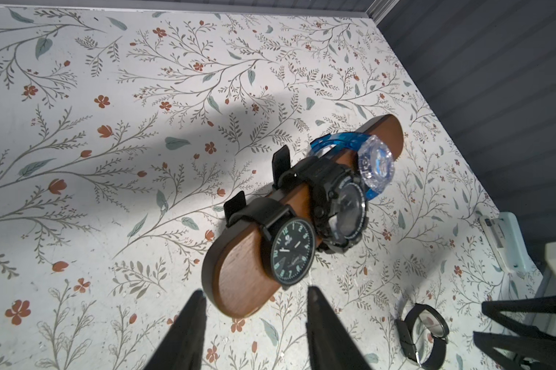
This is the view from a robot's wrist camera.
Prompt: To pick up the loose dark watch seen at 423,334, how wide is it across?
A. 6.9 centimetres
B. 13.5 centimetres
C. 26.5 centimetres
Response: A.

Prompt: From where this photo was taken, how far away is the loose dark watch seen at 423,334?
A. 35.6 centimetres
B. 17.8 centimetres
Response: A.

